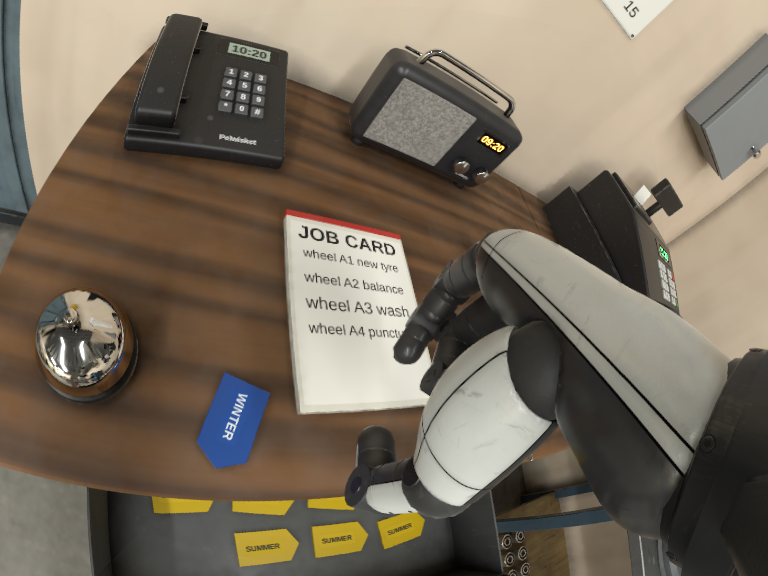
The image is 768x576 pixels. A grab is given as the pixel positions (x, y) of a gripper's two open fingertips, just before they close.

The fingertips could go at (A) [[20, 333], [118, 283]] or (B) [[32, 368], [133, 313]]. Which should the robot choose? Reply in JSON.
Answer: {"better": "B", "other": "slips"}

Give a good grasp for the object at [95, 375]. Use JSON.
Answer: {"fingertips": [[37, 378], [135, 317]]}

